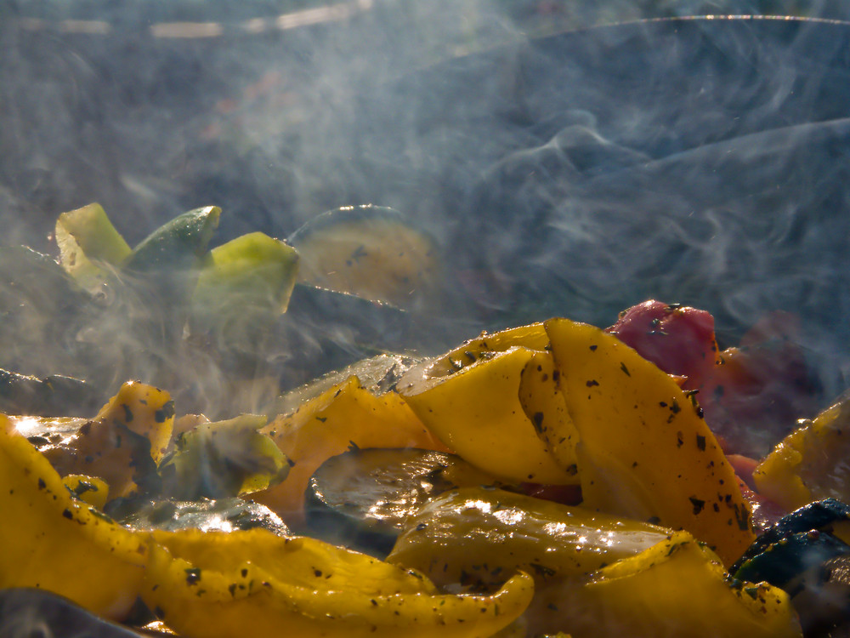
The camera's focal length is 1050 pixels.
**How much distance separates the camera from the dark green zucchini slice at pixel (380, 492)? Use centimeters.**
22.0 centimeters

